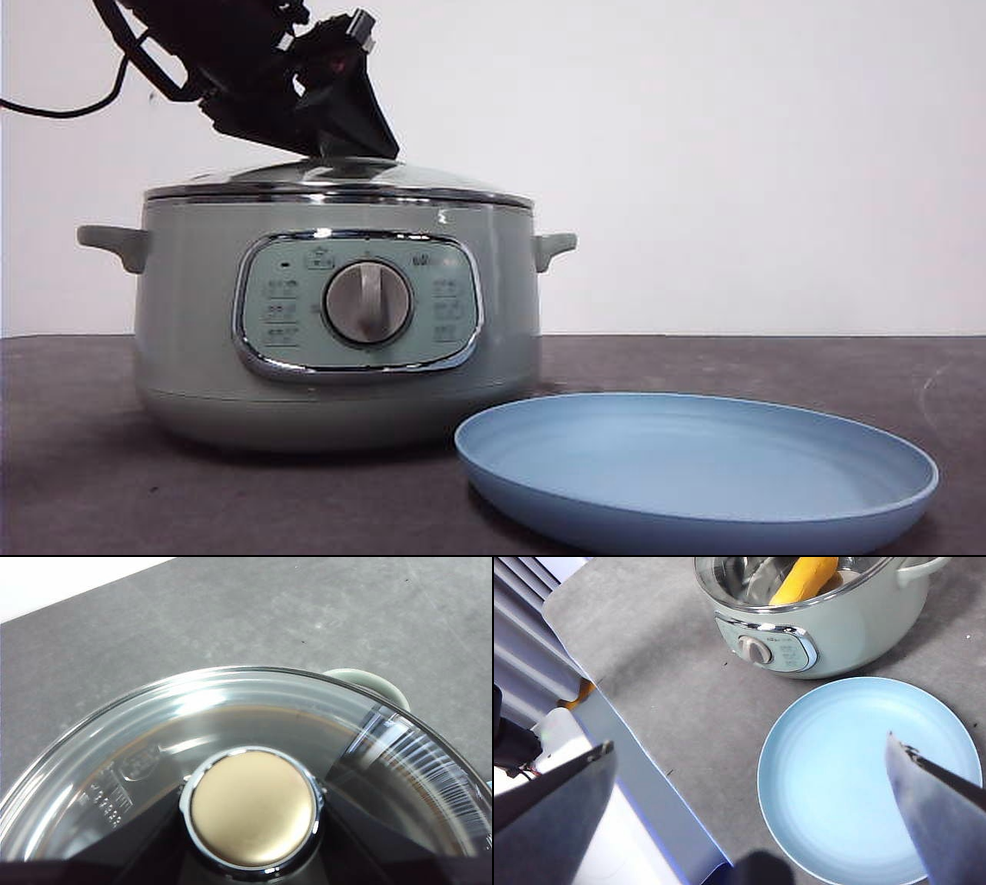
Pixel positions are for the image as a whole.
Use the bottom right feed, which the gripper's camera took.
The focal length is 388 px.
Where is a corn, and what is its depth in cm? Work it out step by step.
Position in the image: (805, 573)
Edge pixels: (792, 568), (818, 590)
Size in pixels = sqrt((818 - 792)^2 + (590 - 568)^2) = 34 px
True size ≈ 4.0 cm
Distance from the camera = focal length * true size / size in pixels = 388 * 4.0 / 34 = 45.6 cm
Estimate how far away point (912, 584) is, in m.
0.378
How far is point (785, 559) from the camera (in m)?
0.513
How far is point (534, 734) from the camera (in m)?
0.576
